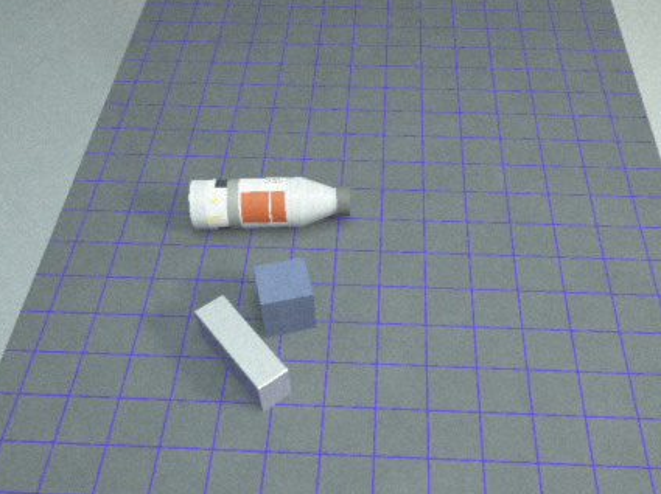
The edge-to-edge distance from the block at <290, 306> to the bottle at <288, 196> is 7.0 cm.
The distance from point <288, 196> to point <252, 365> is 18.8 cm.
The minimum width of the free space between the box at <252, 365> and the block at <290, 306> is 1.5 cm.
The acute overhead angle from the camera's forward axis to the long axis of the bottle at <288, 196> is 89 deg.
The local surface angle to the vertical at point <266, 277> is 90 deg.
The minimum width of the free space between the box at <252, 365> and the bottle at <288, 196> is 10.0 cm.
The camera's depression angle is 49 deg.
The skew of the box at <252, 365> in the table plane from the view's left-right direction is 52 deg.
